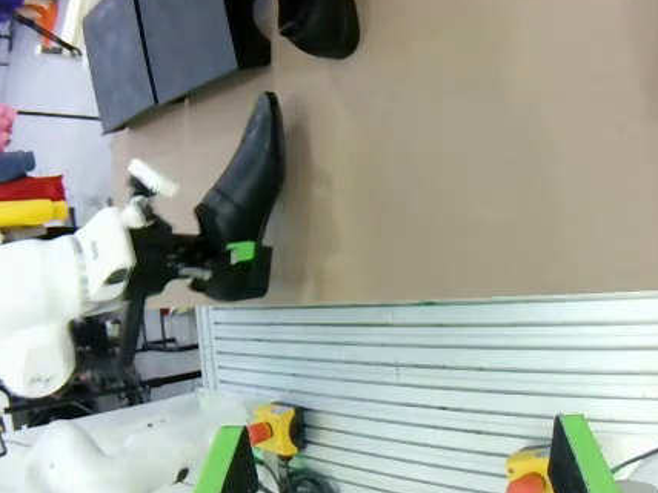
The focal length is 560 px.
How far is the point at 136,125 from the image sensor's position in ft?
3.446

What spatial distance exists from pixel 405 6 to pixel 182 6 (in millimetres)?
358

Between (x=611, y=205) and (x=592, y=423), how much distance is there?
297 millimetres

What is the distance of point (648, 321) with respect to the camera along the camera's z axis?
558 mm

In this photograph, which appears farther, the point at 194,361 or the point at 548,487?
the point at 194,361

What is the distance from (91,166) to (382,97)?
3225 millimetres

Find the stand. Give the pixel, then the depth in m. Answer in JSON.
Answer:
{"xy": [171, 25], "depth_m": 0.797}

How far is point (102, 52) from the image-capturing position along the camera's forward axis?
37.86 inches

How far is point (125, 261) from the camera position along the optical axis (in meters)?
0.531

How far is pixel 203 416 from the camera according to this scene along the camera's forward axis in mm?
1014

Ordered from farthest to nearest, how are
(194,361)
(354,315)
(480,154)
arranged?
(194,361), (354,315), (480,154)

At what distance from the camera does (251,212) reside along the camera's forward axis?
70.4cm

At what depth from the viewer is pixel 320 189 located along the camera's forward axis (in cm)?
71.3

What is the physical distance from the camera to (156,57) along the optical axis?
2.774 feet

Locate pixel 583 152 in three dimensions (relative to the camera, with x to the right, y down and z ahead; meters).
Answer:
(0.235, -0.090, 0.479)

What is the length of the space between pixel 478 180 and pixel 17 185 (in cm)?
182.1

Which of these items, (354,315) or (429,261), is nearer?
(429,261)

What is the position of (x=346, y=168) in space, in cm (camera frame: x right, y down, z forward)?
(2.1, -9.6, 68.2)
